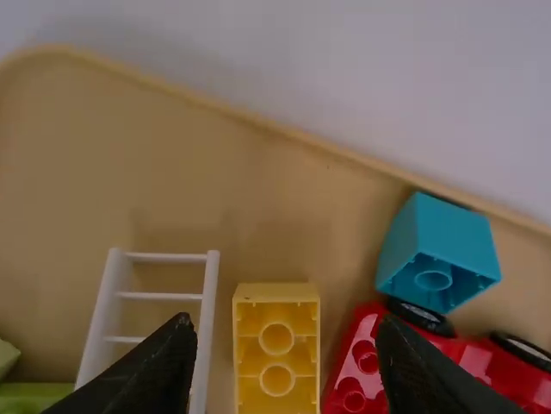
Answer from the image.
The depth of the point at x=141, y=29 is thirteen centimetres.
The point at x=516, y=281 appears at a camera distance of fourteen centimetres.
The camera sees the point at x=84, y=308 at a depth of fifteen centimetres.
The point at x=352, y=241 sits fourteen centimetres from the camera.
